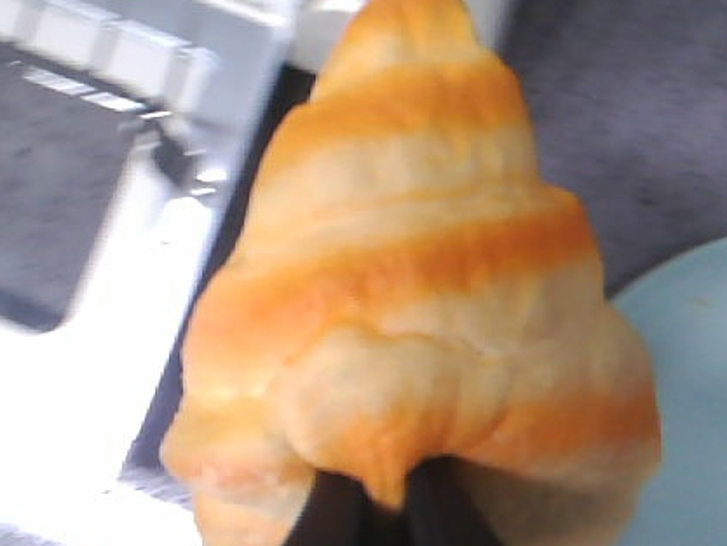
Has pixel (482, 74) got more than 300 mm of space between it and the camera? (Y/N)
N
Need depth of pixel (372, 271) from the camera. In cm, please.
13 cm
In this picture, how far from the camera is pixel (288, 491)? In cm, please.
12 cm
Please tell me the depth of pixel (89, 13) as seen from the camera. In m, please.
0.30 m
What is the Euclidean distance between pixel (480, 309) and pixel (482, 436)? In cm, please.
2 cm
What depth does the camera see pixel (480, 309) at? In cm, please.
13 cm
